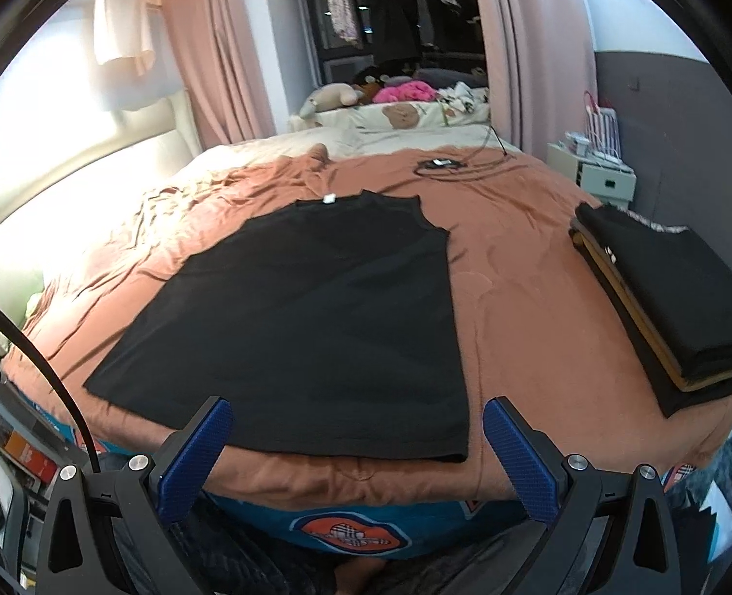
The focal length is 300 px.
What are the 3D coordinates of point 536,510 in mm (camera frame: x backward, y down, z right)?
(-62, 59, 49)

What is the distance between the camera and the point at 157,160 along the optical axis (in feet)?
3.854

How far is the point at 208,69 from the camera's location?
104.8 centimetres

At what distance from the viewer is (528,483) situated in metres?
0.071

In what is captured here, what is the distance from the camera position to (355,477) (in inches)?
7.50

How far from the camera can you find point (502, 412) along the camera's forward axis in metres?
0.096

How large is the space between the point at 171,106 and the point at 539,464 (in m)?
1.847

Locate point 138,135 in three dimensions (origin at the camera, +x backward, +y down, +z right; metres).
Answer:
(-1.031, -0.793, -1.068)

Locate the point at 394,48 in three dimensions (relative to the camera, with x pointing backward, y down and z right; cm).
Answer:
(-148.5, -156.7, 18.8)

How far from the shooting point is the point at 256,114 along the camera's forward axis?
1190 mm

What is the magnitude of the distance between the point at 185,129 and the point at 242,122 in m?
0.364

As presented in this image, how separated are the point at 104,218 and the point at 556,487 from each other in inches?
55.94

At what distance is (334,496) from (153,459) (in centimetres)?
15.7

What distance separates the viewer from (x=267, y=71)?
41.73 inches

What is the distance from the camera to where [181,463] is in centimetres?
6.8

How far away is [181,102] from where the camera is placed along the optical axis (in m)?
1.157

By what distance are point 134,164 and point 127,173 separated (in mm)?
66

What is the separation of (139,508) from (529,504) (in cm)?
10.5
